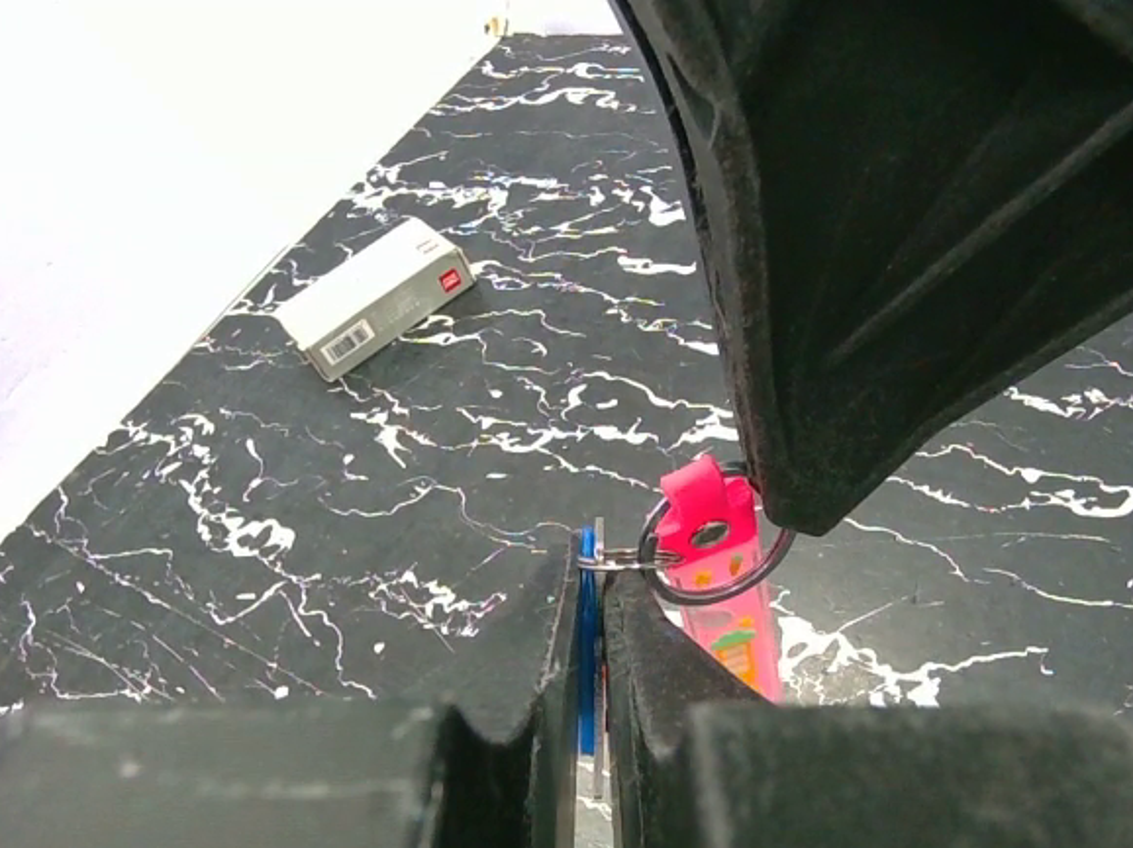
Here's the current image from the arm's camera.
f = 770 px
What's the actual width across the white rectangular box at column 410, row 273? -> 5.7 cm.
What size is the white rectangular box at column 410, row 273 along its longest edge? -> 11.2 cm.
